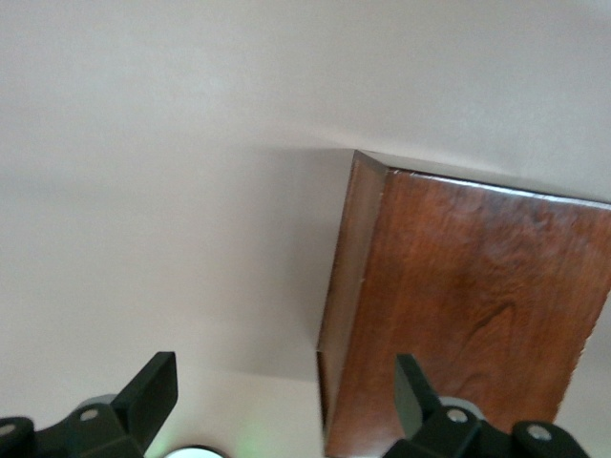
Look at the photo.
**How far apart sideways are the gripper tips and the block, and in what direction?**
0.184 metres to the right

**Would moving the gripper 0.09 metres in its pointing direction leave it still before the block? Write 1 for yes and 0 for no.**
1

